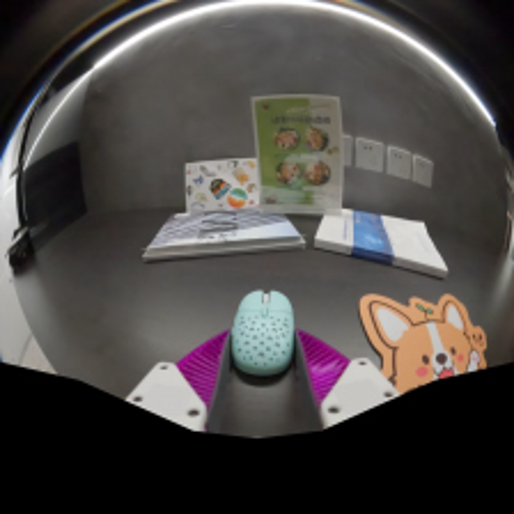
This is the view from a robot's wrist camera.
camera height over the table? 176 mm
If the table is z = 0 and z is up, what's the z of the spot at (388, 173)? 147 mm
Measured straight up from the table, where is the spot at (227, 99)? 341 mm
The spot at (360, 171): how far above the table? 136 mm
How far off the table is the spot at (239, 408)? 0 mm
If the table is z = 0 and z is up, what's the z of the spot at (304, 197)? 57 mm
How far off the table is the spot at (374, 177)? 126 mm
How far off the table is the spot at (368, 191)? 80 mm
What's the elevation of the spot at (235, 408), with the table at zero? 0 mm
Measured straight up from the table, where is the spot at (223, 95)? 357 mm
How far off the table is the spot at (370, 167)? 153 mm
